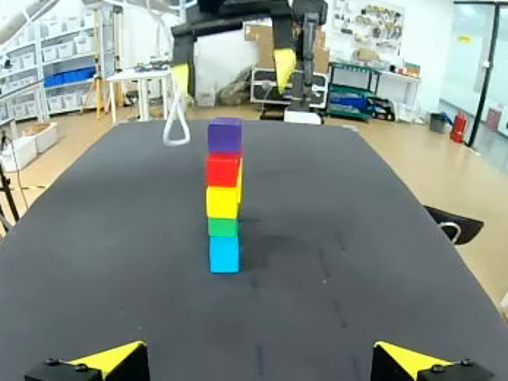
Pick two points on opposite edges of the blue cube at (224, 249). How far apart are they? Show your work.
Actual size ≈ 4.0 cm
Edge pixels: (224, 236), (224, 273)
Apparent size = 273 - 236 = 37 px
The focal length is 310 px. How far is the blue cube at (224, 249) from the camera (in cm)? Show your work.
Depth = focal length · actual size / apparent size = 310 · 4.0 / 37 = 33.5 cm
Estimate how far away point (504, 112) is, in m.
3.22
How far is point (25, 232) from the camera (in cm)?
35.6
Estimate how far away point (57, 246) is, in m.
0.34
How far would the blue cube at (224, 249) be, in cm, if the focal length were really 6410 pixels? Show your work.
Depth = focal length · actual size / apparent size = 6410 · 4.0 / 37 = 693.0 cm
